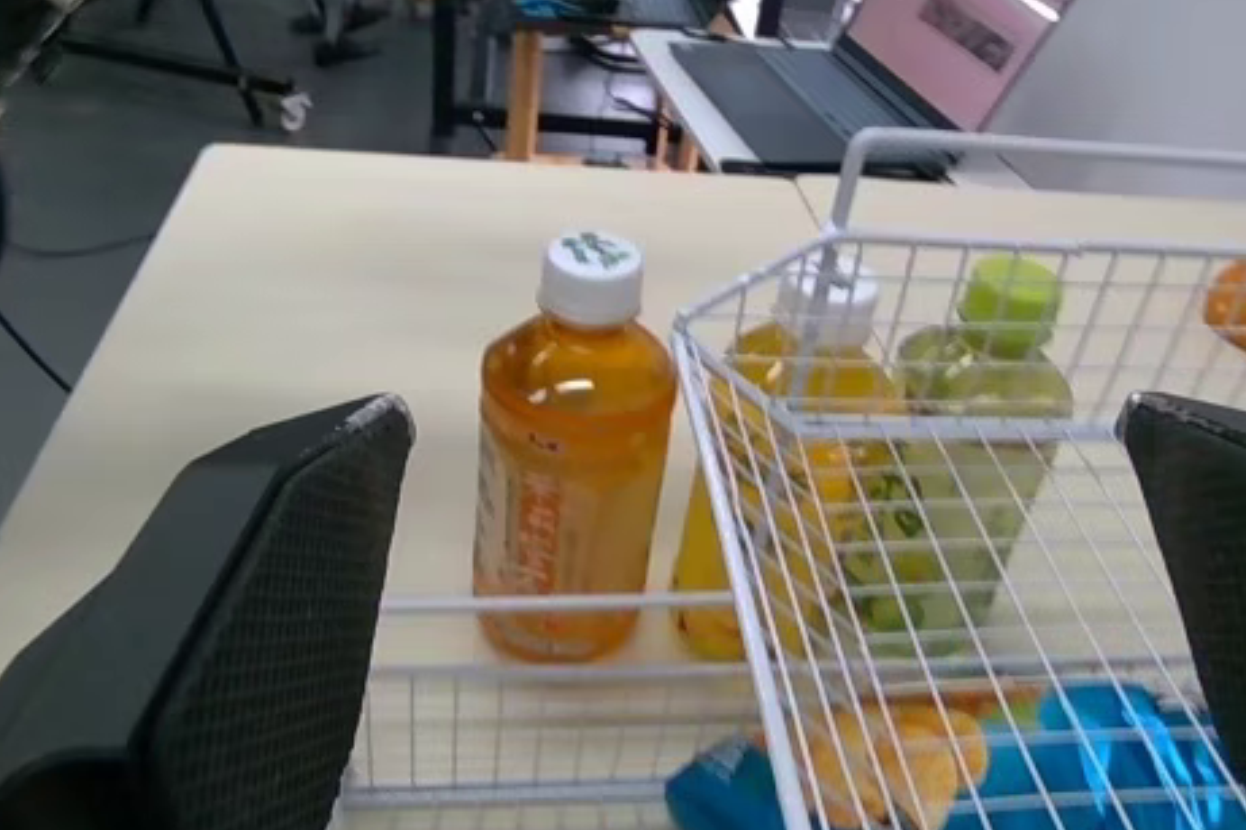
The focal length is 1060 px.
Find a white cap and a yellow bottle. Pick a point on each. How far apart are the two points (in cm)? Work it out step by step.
White cap: pixel (590, 277), depth ≈ 32.8 cm
Yellow bottle: pixel (806, 358), depth ≈ 31.9 cm
Gap across the image ≈ 7.1 cm
Depth gap = 32.8 − 31.9 = 0.9 cm
Distance = √(gap across the image² + depth gap²) = √(7.1² + 0.9²) = 7.2 cm
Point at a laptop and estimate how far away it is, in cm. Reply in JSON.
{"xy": [963, 6], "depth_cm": 108.9}
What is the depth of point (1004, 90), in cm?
100.9
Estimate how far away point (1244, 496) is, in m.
0.083
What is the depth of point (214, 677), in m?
0.062
